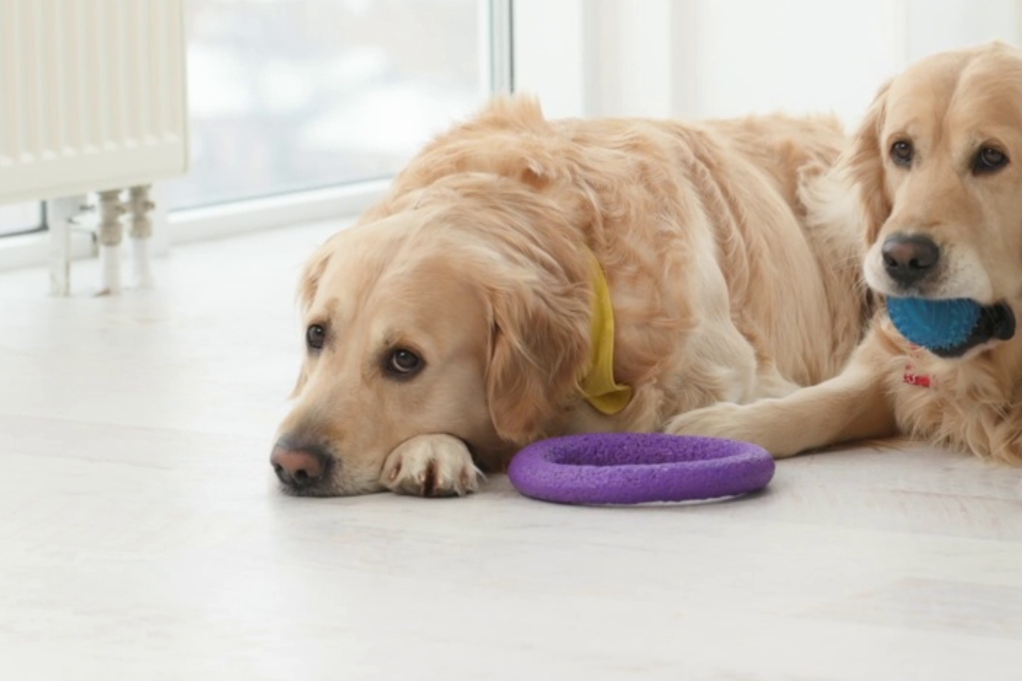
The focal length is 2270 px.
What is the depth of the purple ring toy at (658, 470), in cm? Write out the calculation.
Endpoints: (507, 468), (776, 468)
Actual size ≈ 32.5 cm
Size in pixels = 776 − 507 = 269 px
Distance = focal length × actual size / size in pixels = 2270 × 32.5 / 269 = 274.3 cm
